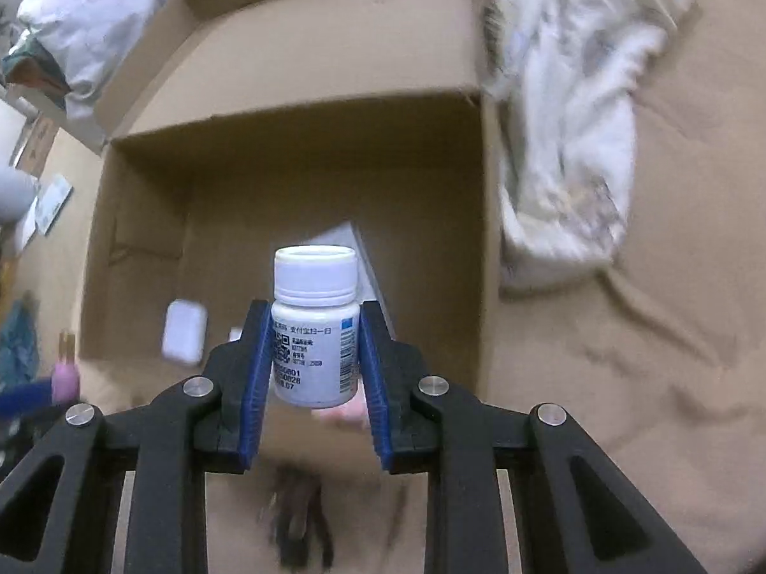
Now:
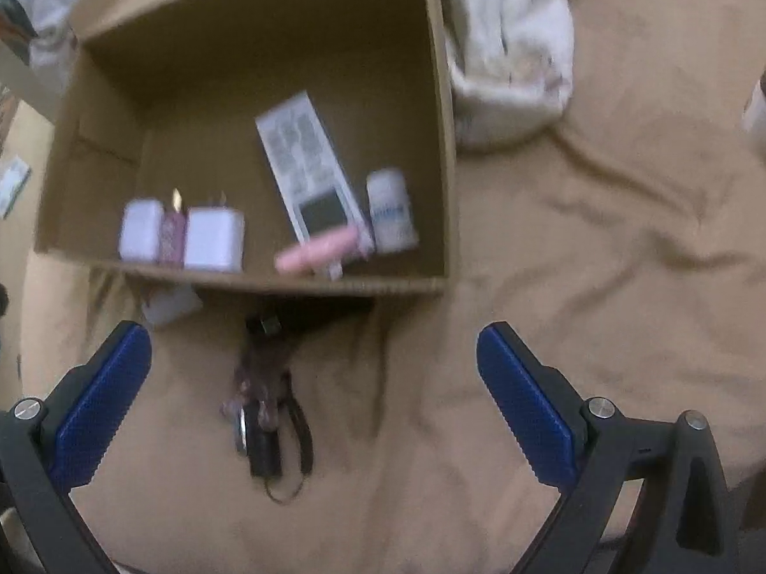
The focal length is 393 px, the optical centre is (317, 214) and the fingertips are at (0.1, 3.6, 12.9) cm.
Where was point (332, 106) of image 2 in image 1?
[376, 236]
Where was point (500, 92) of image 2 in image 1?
[551, 235]
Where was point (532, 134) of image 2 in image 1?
[579, 279]
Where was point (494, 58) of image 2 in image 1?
[549, 189]
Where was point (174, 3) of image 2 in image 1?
[208, 124]
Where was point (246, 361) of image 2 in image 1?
[282, 476]
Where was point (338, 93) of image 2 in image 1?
[384, 221]
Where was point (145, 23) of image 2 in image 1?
[179, 135]
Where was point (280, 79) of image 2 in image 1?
[324, 190]
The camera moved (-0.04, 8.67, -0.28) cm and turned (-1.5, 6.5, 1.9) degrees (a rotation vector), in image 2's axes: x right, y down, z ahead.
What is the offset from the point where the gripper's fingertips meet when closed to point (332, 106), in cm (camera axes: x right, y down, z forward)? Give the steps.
In image 1: (376, 236)
Lens distortion: small
With the camera's turn undone = (376, 236) rotated by (1.5, -6.5, -1.9) degrees = (331, 224)
Shift in y = 224 - 106 = 118 px
Pixels from centre = 224 - 214 = 10 px
Depth = (focal length · move down - pixels from centre · move ahead) / shift = (393 · 8.67 - 10 · (-0.28)) / 118 = (3407.31 - (-2.8)) / 118 = 3410.11 / 118 = 28.9 cm
Right of the camera ≈ 1.1 cm
Down from the camera ≈ -8.2 cm
From the fingertips = (right, down, depth) - fingertips = (1.1, -8.2, 28.9) - (0.1, 3.6, 12.9) = (1.0, -11.8, 16.0) cm
Between the fingers? no
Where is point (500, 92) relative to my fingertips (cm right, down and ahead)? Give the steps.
In image 1: (551, 235)
Lens distortion: too large to triangulate
Depth ≈ 22.5 cm
Right of the camera ≈ 11.8 cm
Down from the camera ≈ -7.9 cm
From the fingertips = (right, down, depth) - fingertips = (11.8, -7.9, 22.5) - (0.1, 3.6, 12.9) = (11.7, -11.5, 9.6) cm
Between the fingers? no
